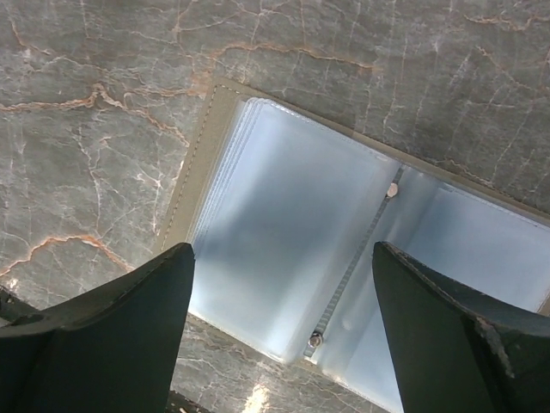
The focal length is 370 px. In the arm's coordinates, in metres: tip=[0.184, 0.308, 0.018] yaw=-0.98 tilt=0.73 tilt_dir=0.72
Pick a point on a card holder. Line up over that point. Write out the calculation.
Card holder: pixel (310, 240)
Where the gripper would land: (286, 244)
Offset right in the image ≈ 0.011 m
Offset up in the image ≈ 0.001 m
Image right, in the arm's axes = (cos(yaw), sin(yaw)) = (cos(-0.98), sin(-0.98)) = (0.557, -0.830)
Image up, in the arm's axes = (-sin(yaw), cos(yaw)) = (0.830, 0.557)
Move = offset right · image right + offset up · image up = 0.011 · (0.557, -0.830) + 0.001 · (0.830, 0.557) = (0.007, -0.009) m
New position = tip + move = (0.184, 0.308) + (0.007, -0.009) = (0.191, 0.299) m
Distance to move = √(0.007² + (-0.009)²) = 0.011 m
Lined up to begin with (within 0.02 m)? 0.011 < 0.02, so yes
